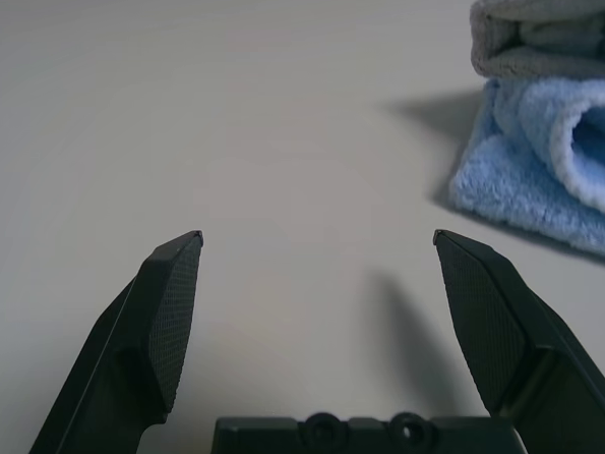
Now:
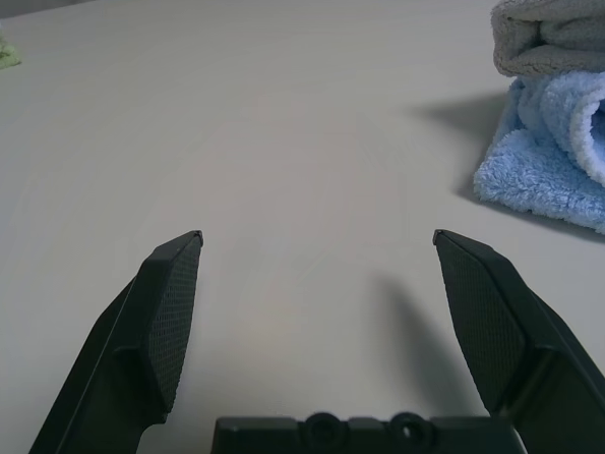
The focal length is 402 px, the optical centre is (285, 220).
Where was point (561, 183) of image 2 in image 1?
[539, 196]
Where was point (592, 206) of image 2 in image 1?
[568, 220]
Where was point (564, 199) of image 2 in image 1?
[541, 212]
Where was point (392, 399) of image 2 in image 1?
hidden
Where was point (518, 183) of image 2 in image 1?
[494, 193]
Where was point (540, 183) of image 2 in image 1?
[517, 195]
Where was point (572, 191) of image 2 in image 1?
[550, 205]
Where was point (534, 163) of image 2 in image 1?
[511, 173]
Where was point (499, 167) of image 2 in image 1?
[476, 176]
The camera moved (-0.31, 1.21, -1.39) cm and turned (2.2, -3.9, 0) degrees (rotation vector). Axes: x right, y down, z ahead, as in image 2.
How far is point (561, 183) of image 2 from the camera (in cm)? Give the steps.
Match in image 1: (539, 196)
Lens distortion: small
Without the rotation = (539, 196) rotated by (-2.2, 3.9, 0) degrees = (579, 211)
Parallax in y = 211 - 183 = 28 px
Pixels from centre = 211 - 220 = -9 px
Depth = (focal length * move down - pixels from centre * move ahead) / parallax = (402 * 1.21 - (-9) * (-1.39)) / 28 = (486.42 - 12.51) / 28 = 473.91 / 28 = 16.9 cm
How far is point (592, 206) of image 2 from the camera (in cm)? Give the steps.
Match in image 1: (568, 220)
Lens distortion: small
Without the rotation = (568, 220) rotated by (-2.2, 3.9, 0) degrees = (611, 236)
Parallax in y = 236 - 206 = 30 px
Pixels from centre = 236 - 220 = 16 px
Depth = (focal length * move down - pixels from centre * move ahead) / parallax = (402 * 1.21 - 16 * (-1.39)) / 30 = (486.42 - (-22.24)) / 30 = 508.66 / 30 = 17.0 cm
